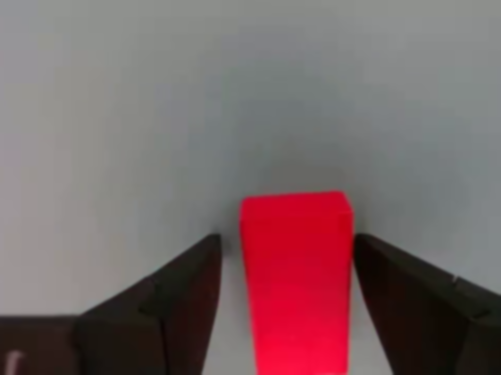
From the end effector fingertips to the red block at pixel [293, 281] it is 0.5 inches.
